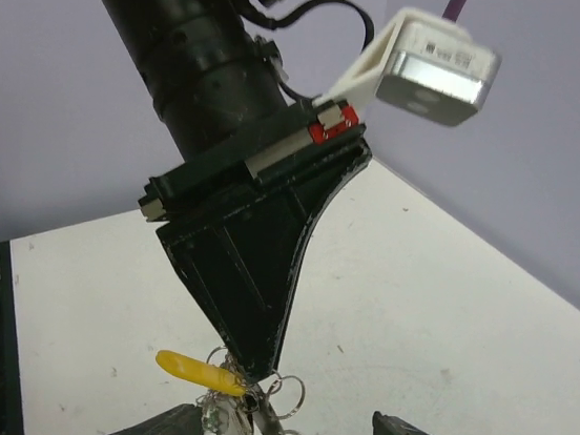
1. Okay, how far behind the spot at pixel column 224, row 131 does the spot at pixel column 559, row 337 sit in inches? A rough figure will do. Spell it out.
fourteen inches
2. Checking: how far is the spot at pixel column 118, row 248 from my camera right now in inches? A rough figure will do. Spell it out.
twenty-three inches
3. Roughly how far is the spot at pixel column 339, row 199 from the spot at pixel column 559, row 337 in the actual scene in inches? A rough figure will do. Spell it out.
fifteen inches
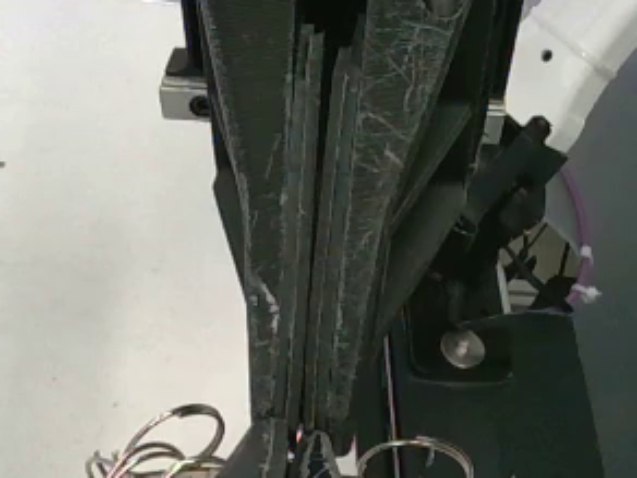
4. Checking: how far is the spot at pixel column 20, row 175 from my camera right now in inches? A rough figure will do. Spell it out.
twenty-four inches
5. Roughly how far is the spot at pixel column 123, row 53 from the spot at pixel column 398, row 77 in the actual scene in inches? A rough figure will do. Spell it out.
twenty-three inches
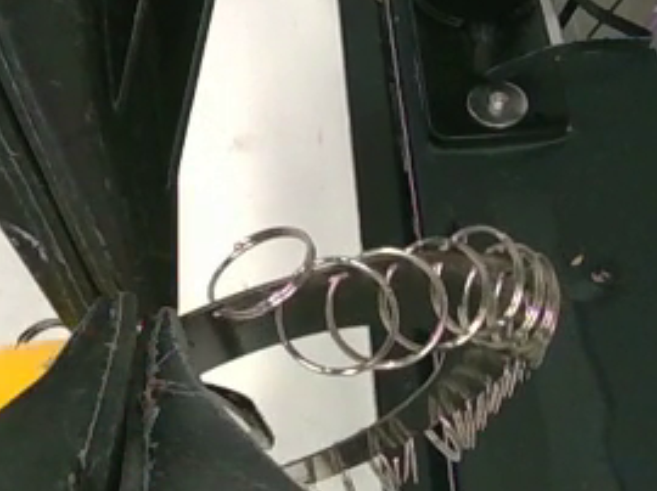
6. Checking: how far is the spot at pixel column 132, row 487 from my camera right now in inches? A rough figure will do. Spell it out.
three inches
7. Roughly how far is the spot at pixel column 573, row 399 from the spot at pixel column 470, row 132 in the actual scene in inches? A rough figure will do. Spell it out.
six inches
